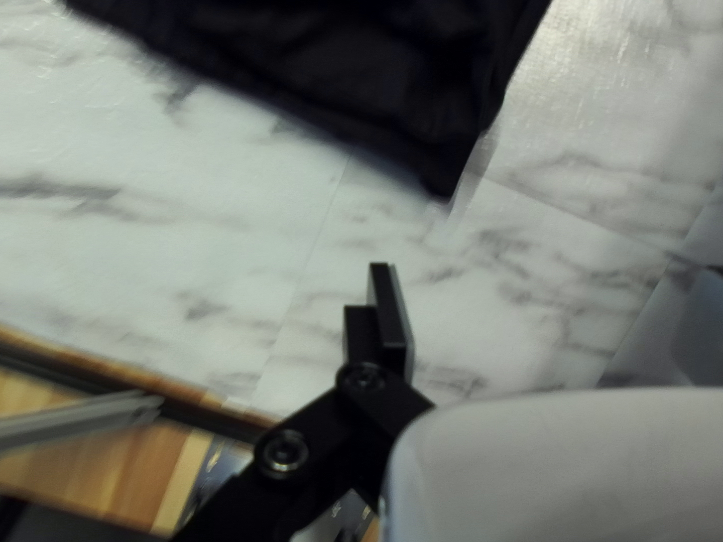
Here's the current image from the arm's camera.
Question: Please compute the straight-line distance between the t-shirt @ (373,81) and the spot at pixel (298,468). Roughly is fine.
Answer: approx. 14 in

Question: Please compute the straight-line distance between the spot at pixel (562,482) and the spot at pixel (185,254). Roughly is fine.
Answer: approx. 17 in

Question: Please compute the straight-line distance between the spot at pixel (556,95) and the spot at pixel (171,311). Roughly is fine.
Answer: approx. 15 in

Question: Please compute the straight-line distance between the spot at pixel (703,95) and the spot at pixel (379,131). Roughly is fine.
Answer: approx. 11 in

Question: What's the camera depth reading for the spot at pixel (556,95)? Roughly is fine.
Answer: approx. 18 in

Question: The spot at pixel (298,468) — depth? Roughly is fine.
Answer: approx. 4 in

